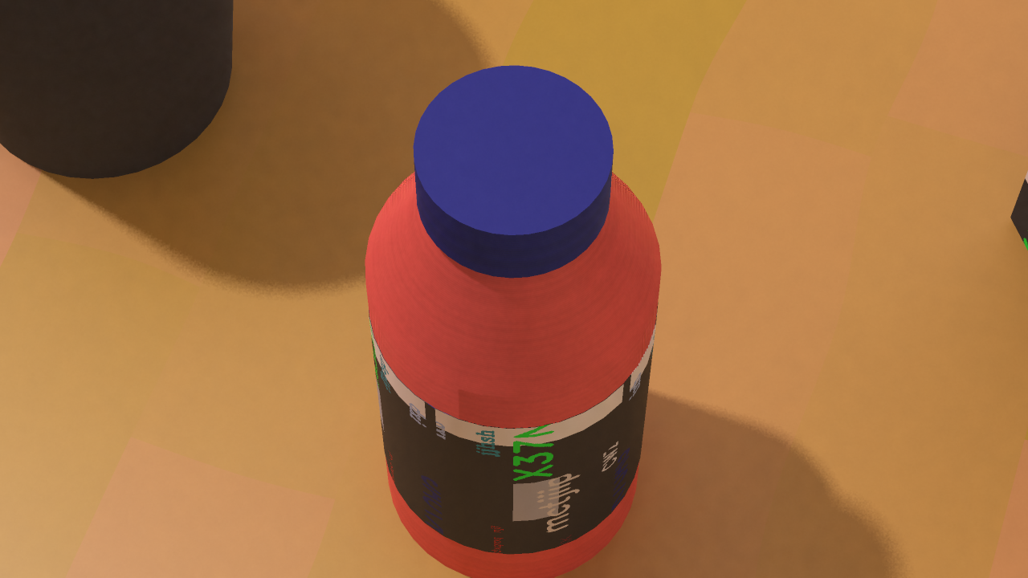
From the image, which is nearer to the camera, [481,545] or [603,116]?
[603,116]

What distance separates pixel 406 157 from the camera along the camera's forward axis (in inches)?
19.05

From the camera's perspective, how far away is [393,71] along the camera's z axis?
0.494 m

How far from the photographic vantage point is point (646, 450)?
0.452m

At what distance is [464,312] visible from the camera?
36.1 centimetres

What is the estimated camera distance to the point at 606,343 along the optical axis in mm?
368

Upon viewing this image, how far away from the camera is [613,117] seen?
489 millimetres

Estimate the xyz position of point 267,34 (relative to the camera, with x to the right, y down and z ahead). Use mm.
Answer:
(-53, -54, 499)

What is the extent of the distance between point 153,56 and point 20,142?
45mm

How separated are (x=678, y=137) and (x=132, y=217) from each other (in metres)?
0.114

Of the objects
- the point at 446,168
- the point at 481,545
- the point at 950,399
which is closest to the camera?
the point at 446,168

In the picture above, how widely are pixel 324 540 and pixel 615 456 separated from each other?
0.221 feet

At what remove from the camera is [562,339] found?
36.3 centimetres

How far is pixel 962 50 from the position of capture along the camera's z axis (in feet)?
1.630

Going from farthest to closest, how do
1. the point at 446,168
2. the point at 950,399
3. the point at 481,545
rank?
the point at 950,399 > the point at 481,545 > the point at 446,168

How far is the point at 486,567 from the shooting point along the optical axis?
433mm

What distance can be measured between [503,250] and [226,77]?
0.515 ft

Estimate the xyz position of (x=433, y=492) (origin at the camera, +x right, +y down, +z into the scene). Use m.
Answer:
(-0.014, 0.036, 0.412)

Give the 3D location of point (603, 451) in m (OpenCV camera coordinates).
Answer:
(0.015, 0.028, 0.399)

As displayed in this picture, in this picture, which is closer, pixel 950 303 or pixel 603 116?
pixel 603 116

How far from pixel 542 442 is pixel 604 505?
0.042m

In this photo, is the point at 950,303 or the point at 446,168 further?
the point at 950,303

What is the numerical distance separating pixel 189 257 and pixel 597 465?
0.369ft
